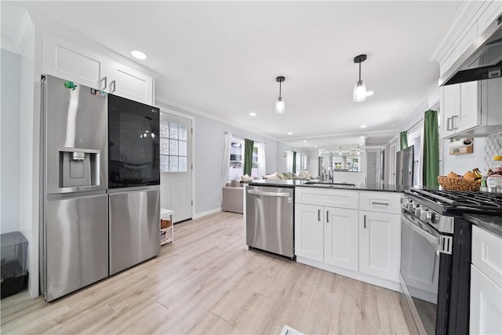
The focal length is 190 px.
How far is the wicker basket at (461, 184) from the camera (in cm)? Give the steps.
Endpoints: (438, 182), (480, 185)
Real size ≈ 33.2 cm
Apparent size = √((480 − 438)² + (185 − 182)²) = 42 px
Distance from the camera = focal length × real size ÷ apparent size = 190 × 33.2 ÷ 42 = 150.2 cm
